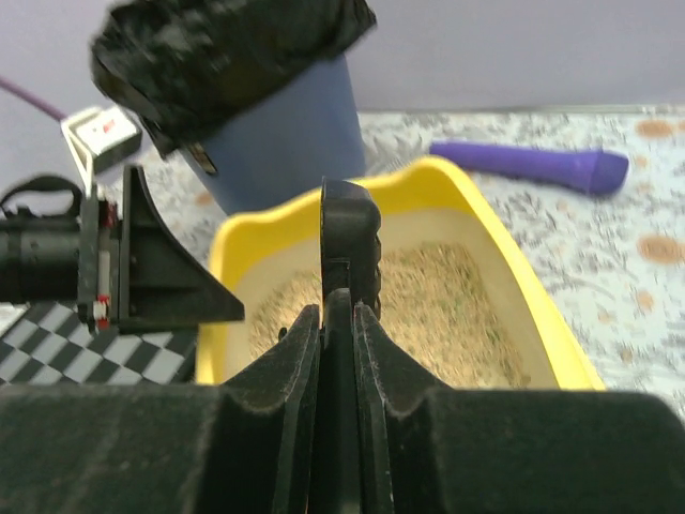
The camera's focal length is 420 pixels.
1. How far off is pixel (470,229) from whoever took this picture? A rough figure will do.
0.39 m
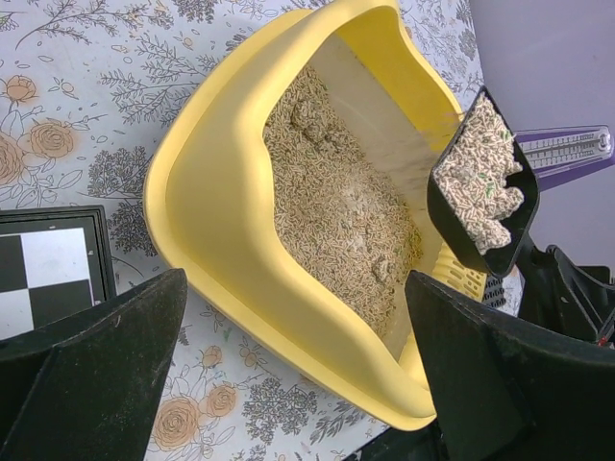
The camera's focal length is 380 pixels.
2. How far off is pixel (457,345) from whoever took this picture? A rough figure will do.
0.10 m
